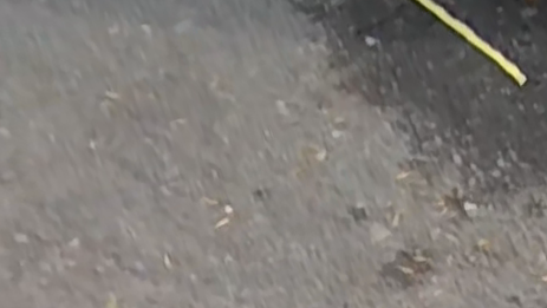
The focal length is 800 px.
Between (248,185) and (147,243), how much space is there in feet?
0.476

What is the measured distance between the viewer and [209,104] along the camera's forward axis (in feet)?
3.779

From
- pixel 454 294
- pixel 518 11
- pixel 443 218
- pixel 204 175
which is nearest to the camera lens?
pixel 454 294

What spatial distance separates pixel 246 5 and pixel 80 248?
54.4 centimetres

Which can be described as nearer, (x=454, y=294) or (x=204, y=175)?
(x=454, y=294)

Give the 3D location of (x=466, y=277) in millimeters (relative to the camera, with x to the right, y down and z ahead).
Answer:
(213, 138, 862)

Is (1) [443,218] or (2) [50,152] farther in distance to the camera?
(2) [50,152]

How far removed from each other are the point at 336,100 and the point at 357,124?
0.062 metres

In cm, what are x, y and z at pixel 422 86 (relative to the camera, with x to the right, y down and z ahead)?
(21.3, -9.7, 113.4)

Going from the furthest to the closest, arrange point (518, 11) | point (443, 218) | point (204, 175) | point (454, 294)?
point (518, 11), point (204, 175), point (443, 218), point (454, 294)

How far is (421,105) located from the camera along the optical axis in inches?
43.36

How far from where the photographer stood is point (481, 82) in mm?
1126

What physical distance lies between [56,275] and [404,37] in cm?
62.0

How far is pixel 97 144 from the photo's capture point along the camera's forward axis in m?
1.110

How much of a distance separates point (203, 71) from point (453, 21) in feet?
1.293

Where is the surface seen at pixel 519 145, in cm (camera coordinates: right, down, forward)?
(32.4, -1.2, 102.4)

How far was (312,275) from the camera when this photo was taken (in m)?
0.895

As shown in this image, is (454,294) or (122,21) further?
(122,21)

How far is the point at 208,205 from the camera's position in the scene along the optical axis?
996 millimetres

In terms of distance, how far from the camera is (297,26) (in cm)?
128.0

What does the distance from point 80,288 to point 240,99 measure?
0.367m

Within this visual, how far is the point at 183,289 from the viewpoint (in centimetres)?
90.0

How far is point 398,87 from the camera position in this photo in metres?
1.138
